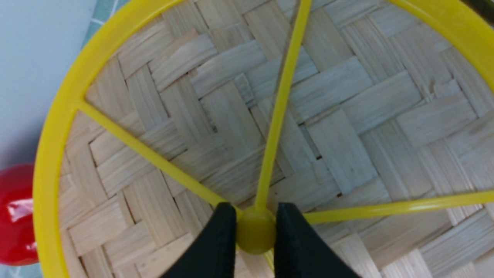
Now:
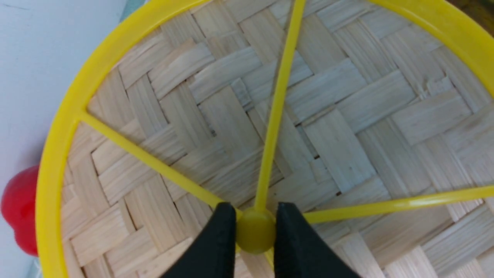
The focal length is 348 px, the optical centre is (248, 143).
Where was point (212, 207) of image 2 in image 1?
moved
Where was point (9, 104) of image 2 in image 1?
out of view
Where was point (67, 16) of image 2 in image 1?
[36, 12]
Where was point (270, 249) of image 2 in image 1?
moved
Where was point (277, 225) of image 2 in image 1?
on the gripper
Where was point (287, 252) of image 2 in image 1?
on the gripper
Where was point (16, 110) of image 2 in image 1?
out of view
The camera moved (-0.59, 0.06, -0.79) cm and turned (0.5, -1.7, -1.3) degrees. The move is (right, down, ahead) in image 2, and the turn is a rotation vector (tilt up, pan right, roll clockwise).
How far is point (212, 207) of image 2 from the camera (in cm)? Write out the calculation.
Match in image 1: it moved, so can't triangulate
Depth by eye ≈ 12.9 cm
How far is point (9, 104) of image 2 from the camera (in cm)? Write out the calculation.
Match in image 1: out of view, so can't triangulate
Depth by eye ≈ 24.5 cm
